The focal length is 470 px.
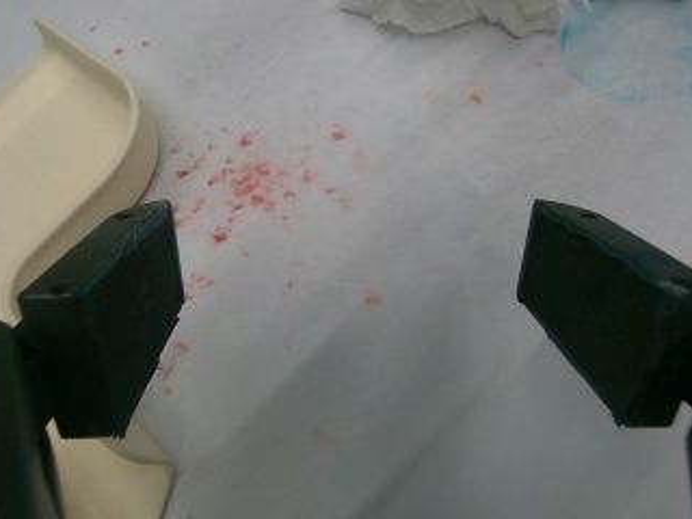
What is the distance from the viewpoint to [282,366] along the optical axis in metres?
0.13

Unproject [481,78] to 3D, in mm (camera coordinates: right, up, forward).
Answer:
(44, 59, 155)

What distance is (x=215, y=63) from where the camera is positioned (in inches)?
7.06

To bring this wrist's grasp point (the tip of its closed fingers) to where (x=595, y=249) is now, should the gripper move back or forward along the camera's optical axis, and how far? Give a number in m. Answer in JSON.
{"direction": "back", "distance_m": 0.049}

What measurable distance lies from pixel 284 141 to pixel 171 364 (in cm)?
8.0

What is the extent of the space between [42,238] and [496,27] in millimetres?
162

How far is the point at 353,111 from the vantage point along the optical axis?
0.519ft

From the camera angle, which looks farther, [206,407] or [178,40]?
[178,40]

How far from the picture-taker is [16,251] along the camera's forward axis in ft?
0.52

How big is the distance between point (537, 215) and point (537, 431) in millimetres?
64

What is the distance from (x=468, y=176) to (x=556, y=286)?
82 millimetres

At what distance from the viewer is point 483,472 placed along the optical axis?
109 millimetres

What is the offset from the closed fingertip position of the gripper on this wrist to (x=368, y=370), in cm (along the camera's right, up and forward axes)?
(0.6, -3.4, 1.5)

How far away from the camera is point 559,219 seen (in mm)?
66

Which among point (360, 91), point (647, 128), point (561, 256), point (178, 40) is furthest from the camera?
point (178, 40)

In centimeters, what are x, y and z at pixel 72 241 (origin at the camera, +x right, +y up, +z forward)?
(-8.3, 0.6, 13.8)

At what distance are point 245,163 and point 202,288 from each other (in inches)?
1.79

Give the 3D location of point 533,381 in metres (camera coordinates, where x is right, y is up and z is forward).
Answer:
(0.045, -0.030, 0.116)

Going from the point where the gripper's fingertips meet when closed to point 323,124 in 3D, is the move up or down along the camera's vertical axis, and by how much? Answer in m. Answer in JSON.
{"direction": "up", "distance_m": 0.041}

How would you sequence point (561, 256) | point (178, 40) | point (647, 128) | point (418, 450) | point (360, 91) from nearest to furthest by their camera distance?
point (561, 256) < point (418, 450) < point (647, 128) < point (360, 91) < point (178, 40)

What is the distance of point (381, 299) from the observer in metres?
0.13

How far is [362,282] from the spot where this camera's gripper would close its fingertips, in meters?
0.03

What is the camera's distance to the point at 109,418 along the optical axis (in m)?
0.06

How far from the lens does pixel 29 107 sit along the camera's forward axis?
0.18 m

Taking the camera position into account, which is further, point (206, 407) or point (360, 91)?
point (360, 91)

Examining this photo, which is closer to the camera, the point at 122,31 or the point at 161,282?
the point at 161,282
